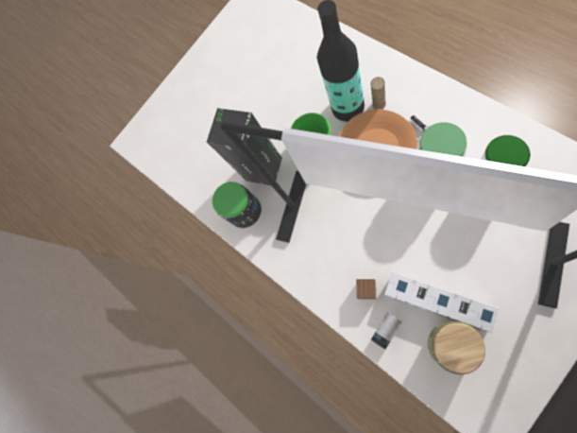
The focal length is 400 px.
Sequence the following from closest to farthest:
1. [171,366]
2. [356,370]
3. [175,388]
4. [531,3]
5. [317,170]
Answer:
[317,170] < [175,388] < [171,366] < [356,370] < [531,3]

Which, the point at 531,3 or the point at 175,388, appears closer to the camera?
the point at 175,388

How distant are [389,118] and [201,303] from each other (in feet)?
3.46

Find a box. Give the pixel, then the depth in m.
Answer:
[442, 302], 0.724 m

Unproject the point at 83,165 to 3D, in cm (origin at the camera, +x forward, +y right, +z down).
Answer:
(211.5, -104.6, -25.8)

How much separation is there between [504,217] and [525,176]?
0.13 meters

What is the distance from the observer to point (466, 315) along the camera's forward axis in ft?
2.32

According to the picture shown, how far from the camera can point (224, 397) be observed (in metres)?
0.97

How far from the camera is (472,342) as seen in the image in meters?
0.63

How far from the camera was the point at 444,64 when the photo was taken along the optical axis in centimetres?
176.2

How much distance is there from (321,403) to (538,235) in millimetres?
1025

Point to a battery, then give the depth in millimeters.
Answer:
(386, 330), 740 millimeters

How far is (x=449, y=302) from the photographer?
2.366 ft

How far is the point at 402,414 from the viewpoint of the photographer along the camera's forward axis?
1.45m

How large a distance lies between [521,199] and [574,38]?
65.73 inches

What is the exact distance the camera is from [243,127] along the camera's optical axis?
521 millimetres

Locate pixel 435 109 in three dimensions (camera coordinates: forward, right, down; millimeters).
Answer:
(862, 319, -231)

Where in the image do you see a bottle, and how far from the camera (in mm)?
[339, 65], 723 mm

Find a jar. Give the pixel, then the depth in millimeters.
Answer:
[456, 347], 630 millimeters

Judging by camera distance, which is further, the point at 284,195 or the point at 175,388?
the point at 175,388

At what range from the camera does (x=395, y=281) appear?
75.5 centimetres
